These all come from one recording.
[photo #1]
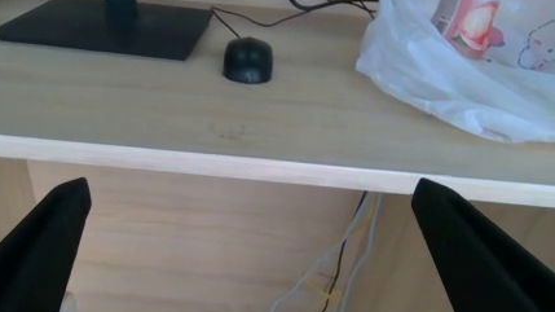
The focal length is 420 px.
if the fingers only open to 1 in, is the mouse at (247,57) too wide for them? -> Yes
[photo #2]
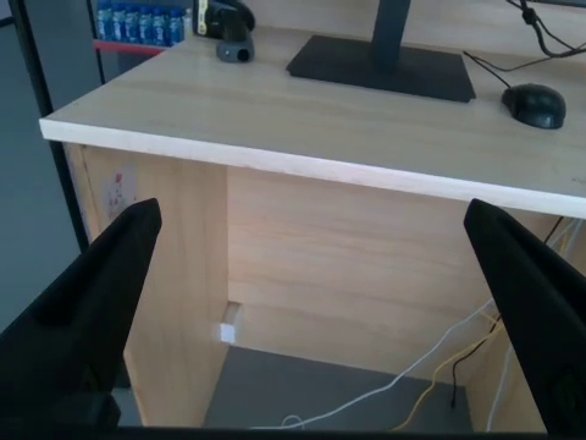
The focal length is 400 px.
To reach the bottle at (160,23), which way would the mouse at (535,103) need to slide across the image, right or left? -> left
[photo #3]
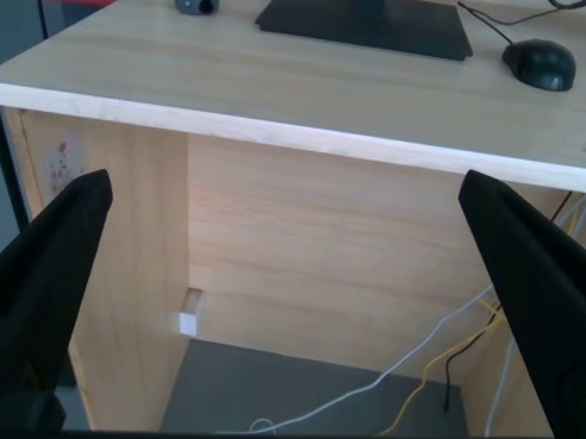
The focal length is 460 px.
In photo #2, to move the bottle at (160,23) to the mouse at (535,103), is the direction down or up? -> down
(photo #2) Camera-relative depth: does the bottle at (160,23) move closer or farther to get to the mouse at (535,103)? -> closer
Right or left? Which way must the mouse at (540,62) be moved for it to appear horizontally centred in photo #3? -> left
